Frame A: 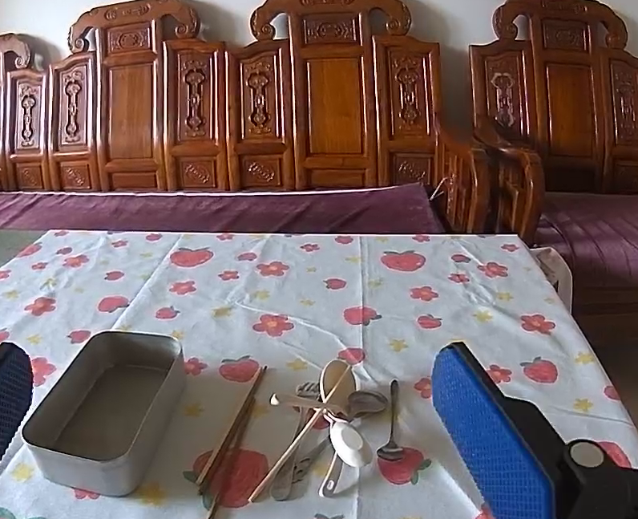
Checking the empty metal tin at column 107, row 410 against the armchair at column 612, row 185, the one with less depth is the empty metal tin.
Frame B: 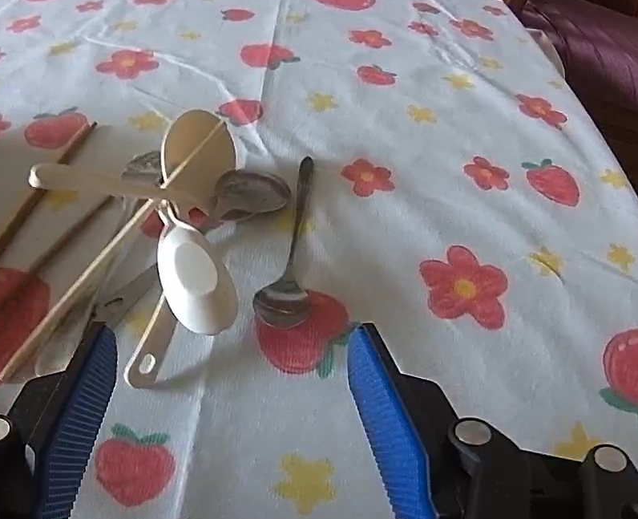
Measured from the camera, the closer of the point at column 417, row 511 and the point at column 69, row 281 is the point at column 417, row 511.
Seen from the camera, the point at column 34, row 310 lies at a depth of twenty-two centimetres.
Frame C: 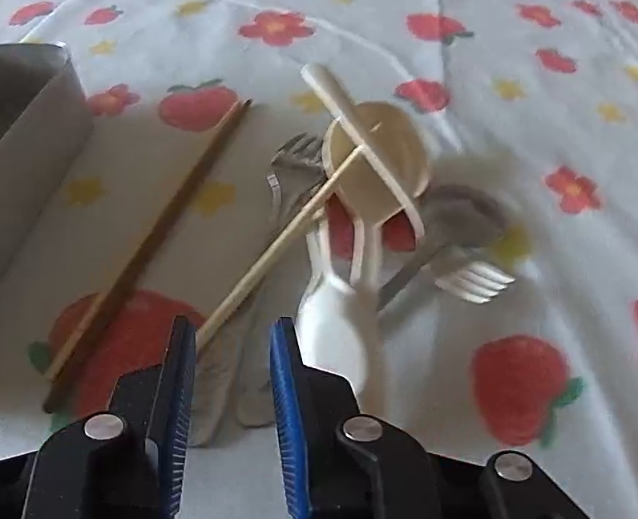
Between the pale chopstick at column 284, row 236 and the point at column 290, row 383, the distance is thirteen centimetres.
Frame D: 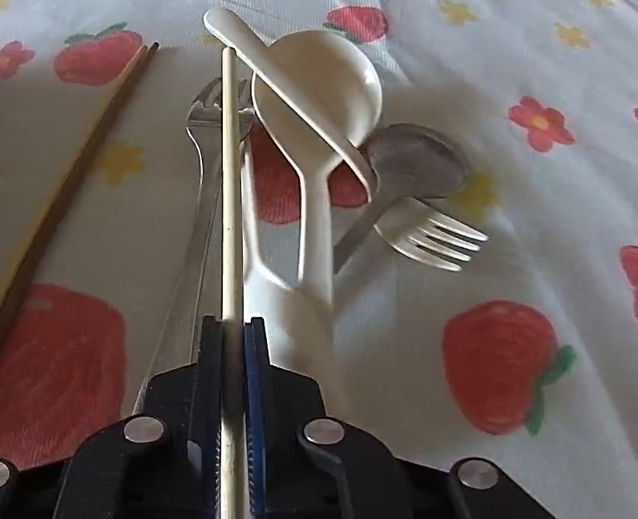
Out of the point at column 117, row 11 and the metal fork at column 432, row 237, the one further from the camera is the point at column 117, row 11.
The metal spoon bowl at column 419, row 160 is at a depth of twenty centimetres.
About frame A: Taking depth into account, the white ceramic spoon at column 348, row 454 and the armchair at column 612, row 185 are one hundred forty-eight centimetres apart.
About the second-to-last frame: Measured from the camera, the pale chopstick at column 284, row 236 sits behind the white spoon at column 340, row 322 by four centimetres.
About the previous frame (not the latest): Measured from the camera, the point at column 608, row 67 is thirty-three centimetres away.
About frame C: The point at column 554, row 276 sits twenty-two centimetres from the camera.
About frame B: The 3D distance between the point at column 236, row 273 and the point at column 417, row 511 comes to twenty centimetres.
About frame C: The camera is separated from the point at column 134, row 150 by twenty-six centimetres.
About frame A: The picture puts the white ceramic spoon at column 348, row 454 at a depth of forty-four centimetres.
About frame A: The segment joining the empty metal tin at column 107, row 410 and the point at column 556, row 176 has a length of one hundred forty-eight centimetres.
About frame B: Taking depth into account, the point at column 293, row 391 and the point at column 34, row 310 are fourteen centimetres apart.
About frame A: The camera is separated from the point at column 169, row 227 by one hundred twenty-eight centimetres.
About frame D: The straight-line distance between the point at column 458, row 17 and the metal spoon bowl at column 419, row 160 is twelve centimetres.
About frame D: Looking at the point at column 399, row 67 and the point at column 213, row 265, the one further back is the point at column 399, row 67.
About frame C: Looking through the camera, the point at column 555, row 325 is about twenty-one centimetres away.
